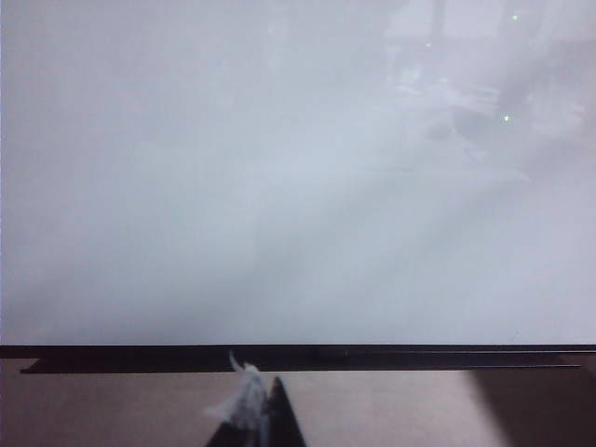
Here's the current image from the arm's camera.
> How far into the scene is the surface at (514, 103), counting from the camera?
About 38.0 centimetres
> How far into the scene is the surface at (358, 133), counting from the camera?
About 37.3 centimetres
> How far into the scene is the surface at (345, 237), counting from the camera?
About 41.2 centimetres
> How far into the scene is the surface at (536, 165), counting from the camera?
About 40.8 centimetres
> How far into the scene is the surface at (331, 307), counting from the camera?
About 44.0 centimetres
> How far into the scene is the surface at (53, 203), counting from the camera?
About 36.6 centimetres
